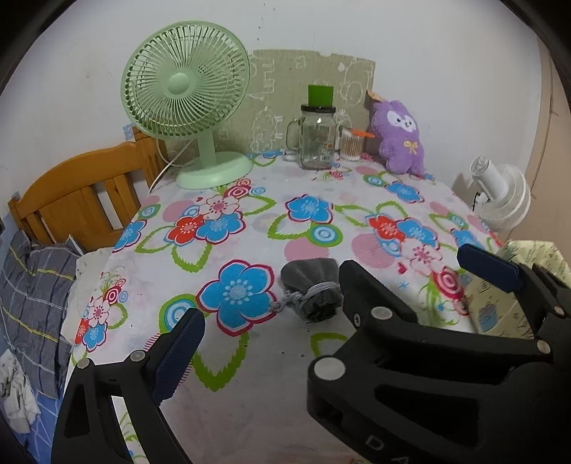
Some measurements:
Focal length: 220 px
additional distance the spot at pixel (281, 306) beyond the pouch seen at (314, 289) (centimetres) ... 3.1
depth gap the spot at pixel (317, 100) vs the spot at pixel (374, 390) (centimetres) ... 31.4
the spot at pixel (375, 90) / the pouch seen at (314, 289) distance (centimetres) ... 57.3
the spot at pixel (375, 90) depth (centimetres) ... 44.3
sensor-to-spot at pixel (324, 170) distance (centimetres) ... 44.9
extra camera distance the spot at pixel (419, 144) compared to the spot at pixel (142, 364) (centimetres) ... 37.3
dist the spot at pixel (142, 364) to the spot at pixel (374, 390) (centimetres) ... 8.0
